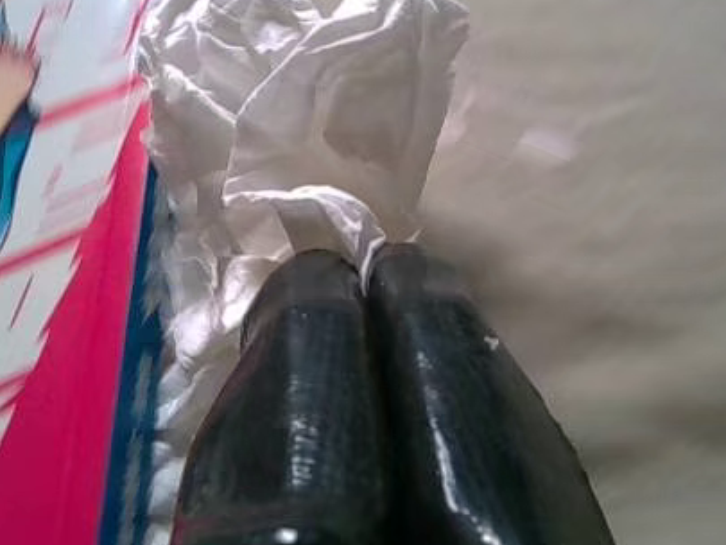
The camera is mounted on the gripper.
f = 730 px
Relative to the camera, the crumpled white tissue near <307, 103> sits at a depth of 4.3 in.
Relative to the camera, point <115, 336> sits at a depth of 4.6 in.
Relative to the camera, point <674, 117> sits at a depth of 5.5 in.
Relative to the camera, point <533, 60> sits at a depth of 5.8 in.
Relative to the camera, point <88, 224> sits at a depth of 5.1 in.
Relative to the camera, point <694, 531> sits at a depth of 4.3 in.
